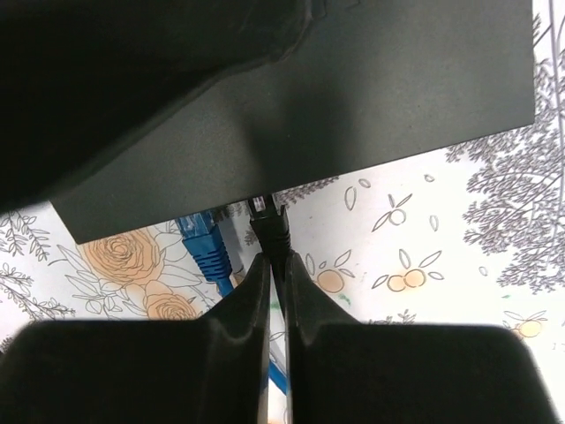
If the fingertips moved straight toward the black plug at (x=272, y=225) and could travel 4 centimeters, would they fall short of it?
no
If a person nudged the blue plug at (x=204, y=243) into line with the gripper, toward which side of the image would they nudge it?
right
